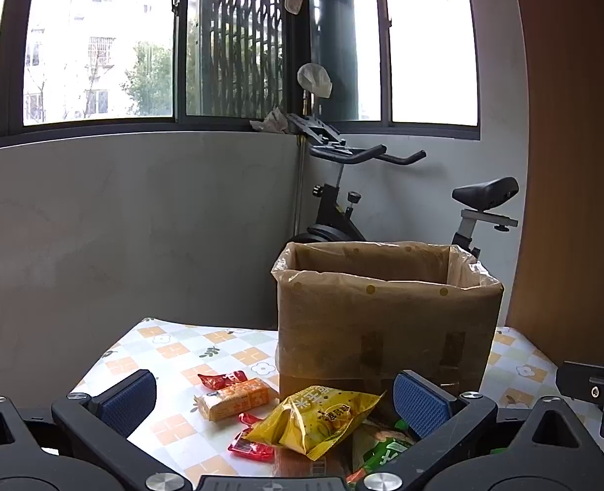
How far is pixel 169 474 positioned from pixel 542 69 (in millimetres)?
979

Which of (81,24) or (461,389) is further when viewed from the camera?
(81,24)

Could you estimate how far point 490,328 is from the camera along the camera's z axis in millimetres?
432

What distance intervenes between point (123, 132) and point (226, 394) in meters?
1.20

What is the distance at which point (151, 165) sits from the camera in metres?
1.29

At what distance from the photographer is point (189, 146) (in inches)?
55.46

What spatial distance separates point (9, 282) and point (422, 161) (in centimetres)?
164.8

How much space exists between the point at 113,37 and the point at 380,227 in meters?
1.46

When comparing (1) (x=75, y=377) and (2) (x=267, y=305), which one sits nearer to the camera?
(1) (x=75, y=377)

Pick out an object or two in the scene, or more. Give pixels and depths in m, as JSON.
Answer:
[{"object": "yellow snack bag", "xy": [316, 420], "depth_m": 0.350}, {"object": "tabletop", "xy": [162, 348], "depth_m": 0.696}, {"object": "cardboard box", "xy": [385, 328], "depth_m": 0.440}, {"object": "exercise bike", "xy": [331, 209], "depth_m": 1.533}, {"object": "orange wrapped bar", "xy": [234, 400], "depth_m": 0.501}]

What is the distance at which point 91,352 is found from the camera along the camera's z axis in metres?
1.18

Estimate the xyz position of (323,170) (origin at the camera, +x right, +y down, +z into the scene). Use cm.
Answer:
(11.0, -37.9, 184.3)

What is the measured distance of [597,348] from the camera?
0.67 meters

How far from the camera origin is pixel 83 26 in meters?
1.11

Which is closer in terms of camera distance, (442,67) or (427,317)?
(427,317)

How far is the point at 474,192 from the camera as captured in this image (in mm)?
1104

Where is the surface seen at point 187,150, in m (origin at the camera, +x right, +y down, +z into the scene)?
(-0.453, -0.391, 1.406)

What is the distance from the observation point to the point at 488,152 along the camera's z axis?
132.5 centimetres
